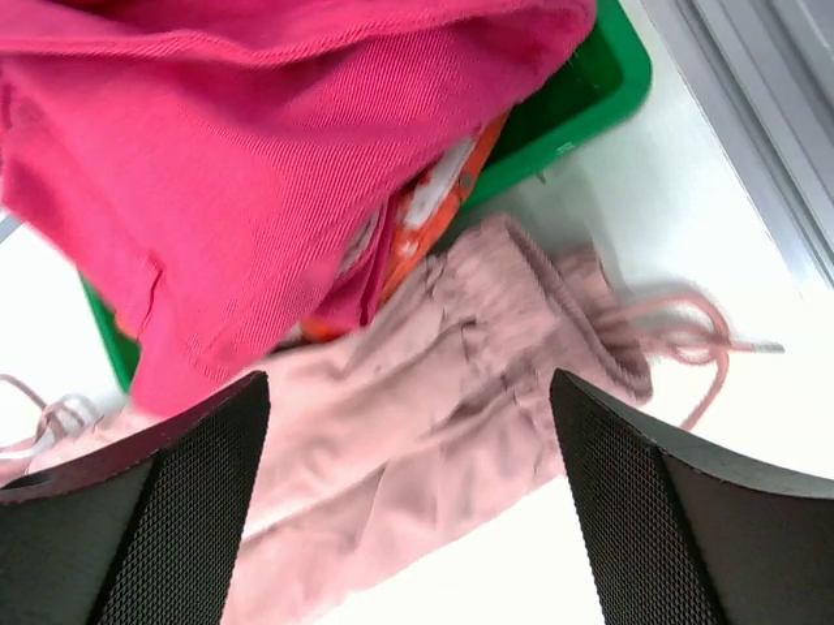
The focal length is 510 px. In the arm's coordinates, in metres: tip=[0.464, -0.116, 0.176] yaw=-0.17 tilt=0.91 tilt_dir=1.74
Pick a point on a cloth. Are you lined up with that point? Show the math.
Cloth: pixel (203, 149)
Where the gripper would land if lowered straight down: (493, 352)
Error right in the picture: about -0.087 m
Error up in the picture: about 0.082 m
Picture right, in the arm's axes = (cos(yaw), sin(yaw)) = (cos(-0.17), sin(-0.17)) = (0.986, -0.169)
Picture up, in the arm's axes = (-sin(yaw), cos(yaw)) = (0.169, 0.986)
Move = error right * picture right + error up * picture up = -0.087 * (0.986, -0.169) + 0.082 * (0.169, 0.986) = (-0.072, 0.096) m
New position = tip + move = (0.464, -0.116) + (-0.072, 0.096) = (0.392, -0.020) m
Distance to move = sqrt((-0.072)^2 + 0.096^2) = 0.120 m
Lined up (within 0.02 m)? 0.120 >= 0.02, so no
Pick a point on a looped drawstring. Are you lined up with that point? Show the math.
Looped drawstring: pixel (684, 341)
Where the gripper would land if lowered straight down: (493, 352)
Error right in the picture: about 0.087 m
Error up in the picture: about 0.002 m
Picture right, in the arm's axes = (cos(yaw), sin(yaw)) = (cos(-0.17), sin(-0.17)) = (0.986, -0.169)
Picture up, in the arm's axes = (-sin(yaw), cos(yaw)) = (0.169, 0.986)
Move = error right * picture right + error up * picture up = 0.087 * (0.986, -0.169) + 0.002 * (0.169, 0.986) = (0.086, -0.013) m
New position = tip + move = (0.464, -0.116) + (0.086, -0.013) = (0.550, -0.129) m
Distance to move = sqrt(0.086^2 + (-0.013)^2) = 0.087 m
Lined up (within 0.02 m)? 0.087 >= 0.02, so no
